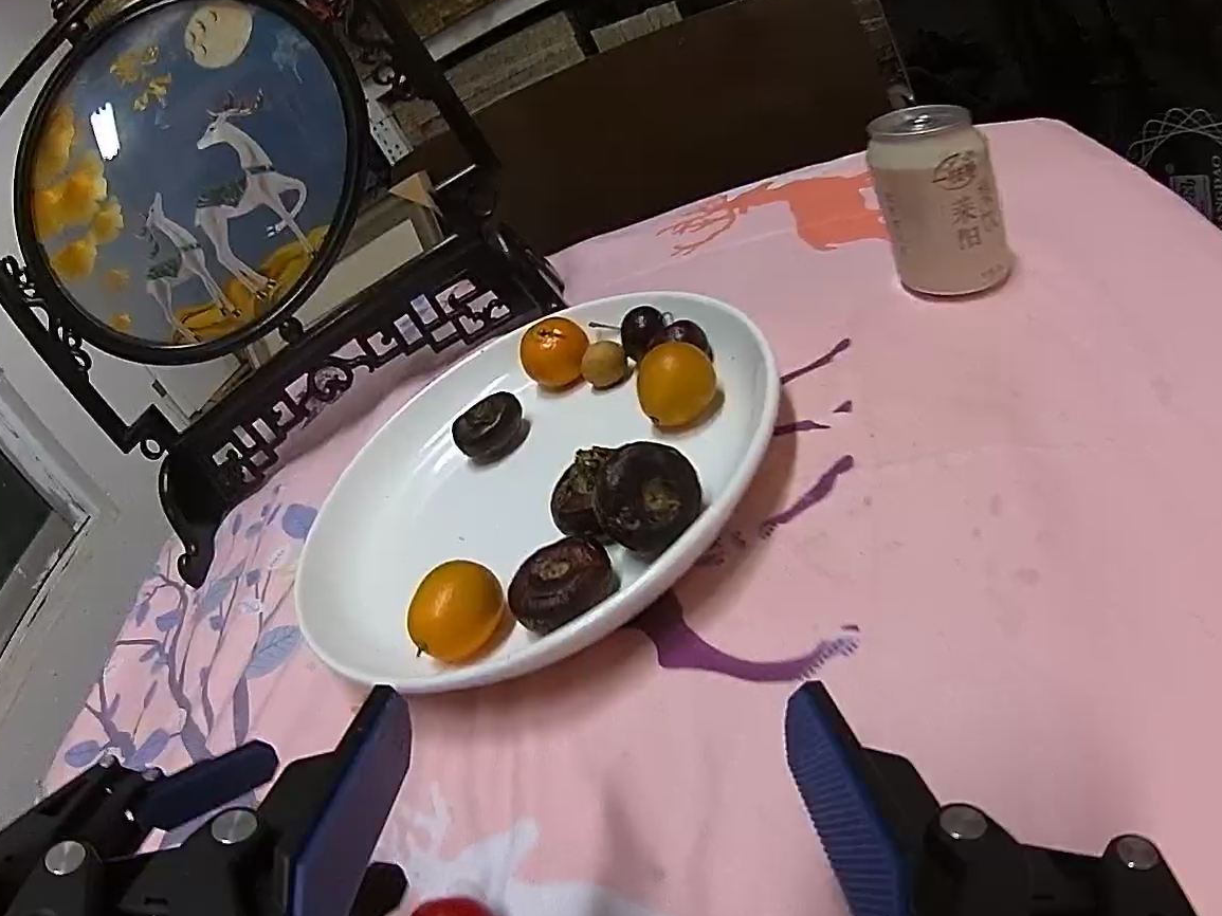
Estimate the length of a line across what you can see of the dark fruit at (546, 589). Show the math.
Real size ~ 4.0 cm
Endpoints: (510, 609), (608, 556)
Apparent size = sqrt((608 - 510)**2 + (609 - 556)**2) = 111 px
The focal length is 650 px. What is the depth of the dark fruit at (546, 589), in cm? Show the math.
Distance = focal length * real size / apparent size = 650 * 4.0 / 111 = 23.4 cm
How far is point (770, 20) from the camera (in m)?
0.749
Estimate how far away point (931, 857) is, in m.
0.070
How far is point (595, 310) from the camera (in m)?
0.367
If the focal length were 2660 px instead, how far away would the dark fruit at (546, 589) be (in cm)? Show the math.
Distance = focal length * real size / apparent size = 2660 * 4.0 / 111 = 95.9 cm
